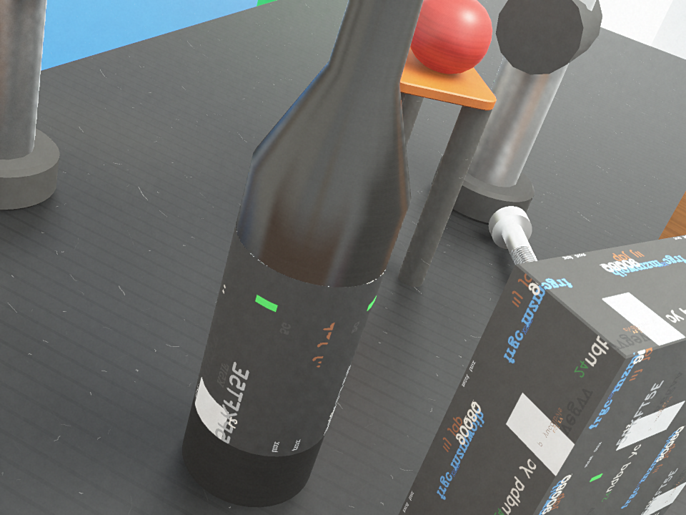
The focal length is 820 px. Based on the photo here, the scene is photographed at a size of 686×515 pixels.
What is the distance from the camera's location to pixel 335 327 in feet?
1.255

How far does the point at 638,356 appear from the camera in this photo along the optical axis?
0.310 metres

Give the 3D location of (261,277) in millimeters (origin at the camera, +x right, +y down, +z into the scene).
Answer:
(-37, 9, 370)

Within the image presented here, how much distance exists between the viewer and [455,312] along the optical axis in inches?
26.02

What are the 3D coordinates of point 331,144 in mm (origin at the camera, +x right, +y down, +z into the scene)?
(-5, -47, 342)

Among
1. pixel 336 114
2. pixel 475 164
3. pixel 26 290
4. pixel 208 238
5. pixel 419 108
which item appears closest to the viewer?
pixel 336 114

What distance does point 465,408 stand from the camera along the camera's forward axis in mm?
375

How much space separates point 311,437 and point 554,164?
0.671 m

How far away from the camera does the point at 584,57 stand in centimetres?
150.2

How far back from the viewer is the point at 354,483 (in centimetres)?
47.7

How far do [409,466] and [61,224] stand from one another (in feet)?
1.028

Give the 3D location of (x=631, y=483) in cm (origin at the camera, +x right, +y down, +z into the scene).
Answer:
(14.4, 11.3, 40.7)

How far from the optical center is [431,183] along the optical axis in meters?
0.855

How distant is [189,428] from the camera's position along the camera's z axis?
44.7cm

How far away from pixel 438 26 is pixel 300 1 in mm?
772

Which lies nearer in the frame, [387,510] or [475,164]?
[387,510]

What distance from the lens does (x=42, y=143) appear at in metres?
0.632

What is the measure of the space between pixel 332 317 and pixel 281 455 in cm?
9.3

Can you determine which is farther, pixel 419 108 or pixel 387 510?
pixel 419 108

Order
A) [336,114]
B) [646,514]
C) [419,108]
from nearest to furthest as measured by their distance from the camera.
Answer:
[336,114], [646,514], [419,108]

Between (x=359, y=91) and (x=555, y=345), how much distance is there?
0.131m

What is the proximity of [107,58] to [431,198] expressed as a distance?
17.69 inches
